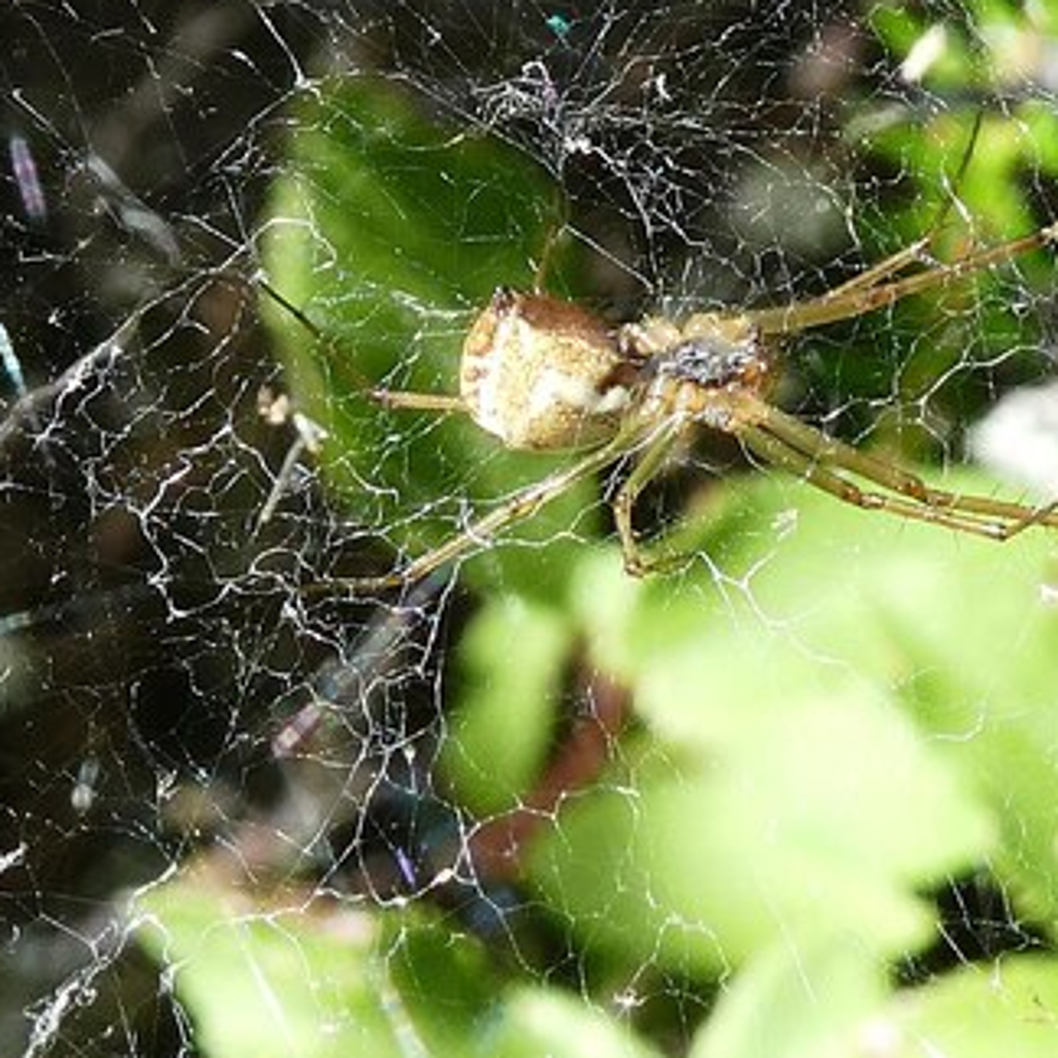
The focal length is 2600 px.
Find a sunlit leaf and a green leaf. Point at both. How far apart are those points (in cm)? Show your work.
Sunlit leaf: pixel (400, 311), depth ≈ 7.9 cm
Green leaf: pixel (889, 641), depth ≈ 7.8 cm
Gap in the image plane ≈ 1.8 cm
Depth gap = 7.9 - 7.8 = 0.1 cm
Distance = sqrt(gap in the image plane^2 + depth gap^2) = sqrt(1.8^2 + 0.1^2) = 1.8 cm
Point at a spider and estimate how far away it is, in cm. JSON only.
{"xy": [723, 393], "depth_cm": 8.0}
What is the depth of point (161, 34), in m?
0.080
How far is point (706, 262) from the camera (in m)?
0.083
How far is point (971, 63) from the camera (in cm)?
8.4
